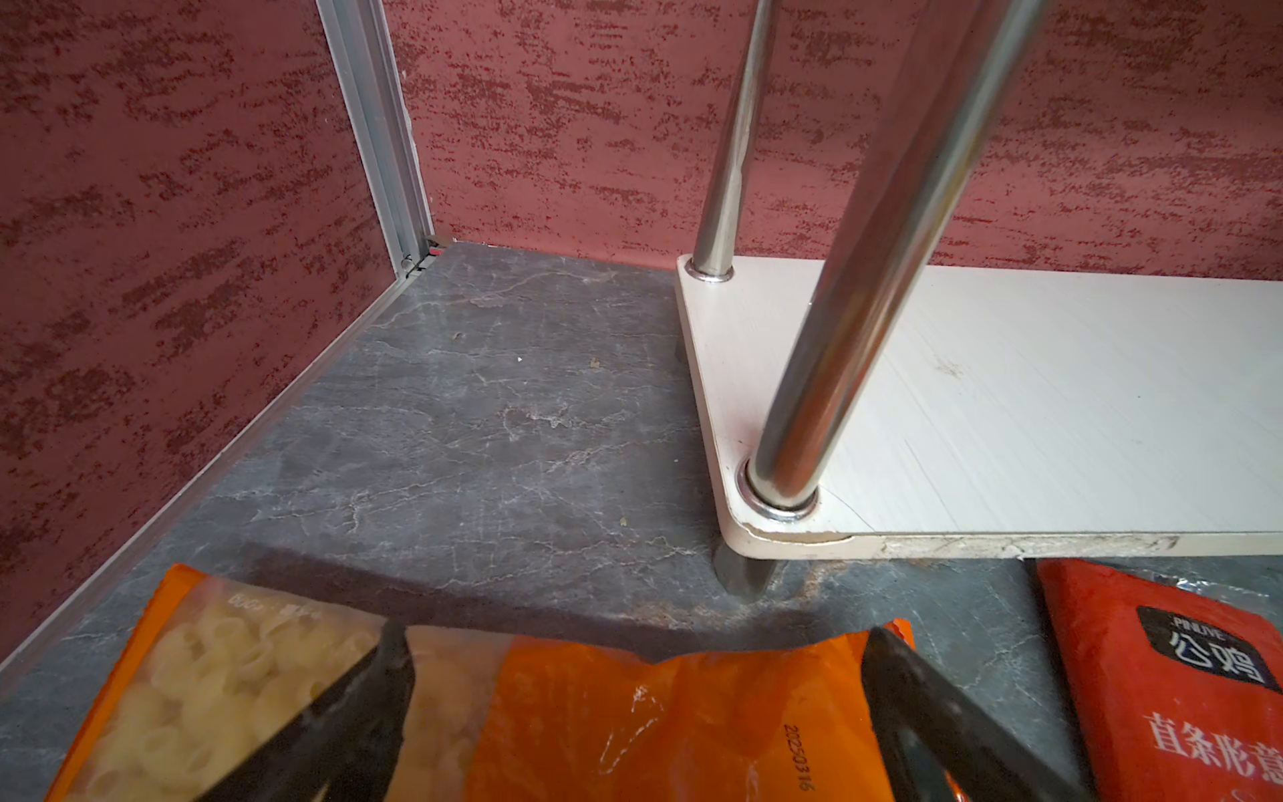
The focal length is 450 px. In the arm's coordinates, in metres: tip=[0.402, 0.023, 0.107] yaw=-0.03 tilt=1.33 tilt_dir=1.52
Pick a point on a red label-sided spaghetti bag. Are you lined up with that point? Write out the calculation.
Red label-sided spaghetti bag: at (532, 720)
Where the gripper would land if it went straight down: (619, 739)
Gap right in the image ≈ -0.025 m
Gap up in the image ≈ 0.004 m
Image right, in the arm's axes = (cos(yaw), sin(yaw)) = (cos(-0.03), sin(-0.03)) = (1.000, -0.030)
Image up, in the arm's axes = (-sin(yaw), cos(yaw)) = (0.030, 1.000)
Move = gap right × image right + gap up × image up = -0.025 × (1.000, -0.030) + 0.004 × (0.030, 1.000) = (-0.025, 0.005) m
New position = tip + move = (0.402, 0.023) + (-0.025, 0.005) = (0.377, 0.028) m
Length of the move = √((-0.025)² + 0.005²) = 0.025 m
Lined up (within 0.02 m)? 0.025 ≥ 0.02, so no
